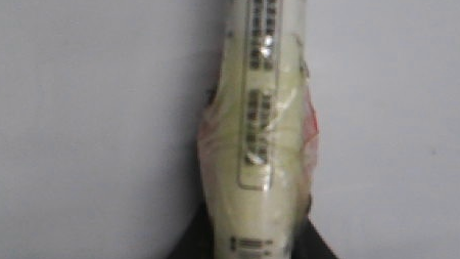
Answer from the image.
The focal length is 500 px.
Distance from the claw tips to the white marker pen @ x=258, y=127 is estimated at 4.1 cm.
